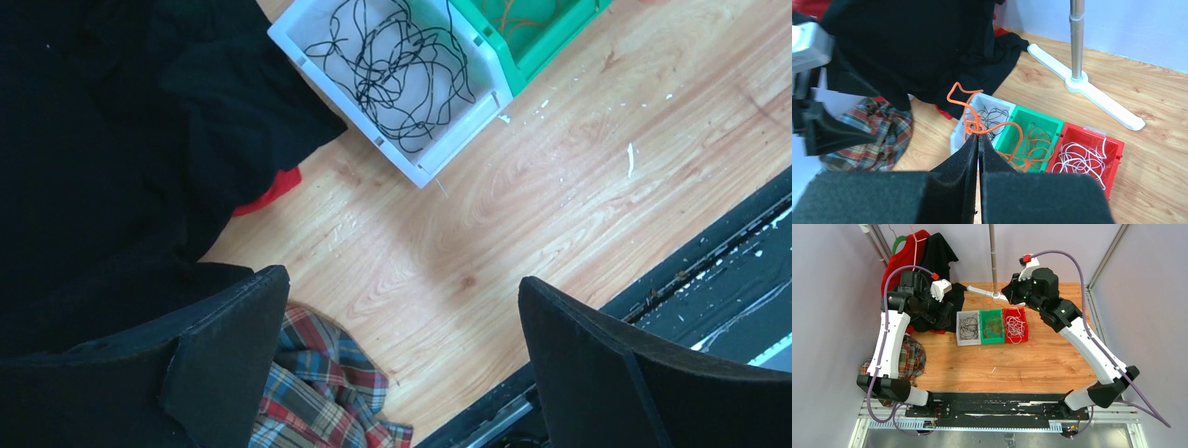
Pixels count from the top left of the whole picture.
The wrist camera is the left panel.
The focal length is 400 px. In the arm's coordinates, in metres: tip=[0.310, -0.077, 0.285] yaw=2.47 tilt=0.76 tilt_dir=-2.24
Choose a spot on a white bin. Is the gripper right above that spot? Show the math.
White bin: at (402, 56)
Spot straight below the gripper: (408, 216)
Offset right in the picture ≈ -0.008 m
Offset up in the picture ≈ 0.157 m
Picture right, in the arm's axes = (cos(yaw), sin(yaw)) = (cos(2.47), sin(2.47)) = (-0.783, 0.622)
Picture up, in the arm's axes = (-sin(yaw), cos(yaw)) = (-0.622, -0.783)
Move = offset right * picture right + offset up * picture up = -0.008 * (-0.783, 0.622) + 0.157 * (-0.622, -0.783) = (-0.091, -0.128) m
Goal = tip + move = (0.310, -0.077) + (-0.091, -0.128) = (0.219, -0.205) m
Distance to move = sqrt((-0.091)^2 + (-0.128)^2) = 0.157 m
Lined up (within 0.02 m)? 0.157 >= 0.02, so no
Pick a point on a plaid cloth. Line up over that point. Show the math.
Plaid cloth: at (317, 392)
Spot straight below the gripper: (408, 216)
Offset right in the picture ≈ -0.083 m
Offset up in the picture ≈ -0.163 m
Picture right, in the arm's axes = (cos(yaw), sin(yaw)) = (cos(2.47), sin(2.47)) = (-0.783, 0.622)
Picture up, in the arm's axes = (-sin(yaw), cos(yaw)) = (-0.622, -0.783)
Move = offset right * picture right + offset up * picture up = -0.083 * (-0.783, 0.622) + (-0.163) * (-0.622, -0.783) = (0.166, 0.076) m
Goal = tip + move = (0.310, -0.077) + (0.166, 0.076) = (0.476, -0.001) m
Distance to move = sqrt(0.166^2 + 0.076^2) = 0.183 m
Lined up to begin with (within 0.02 m)? 0.183 >= 0.02, so no
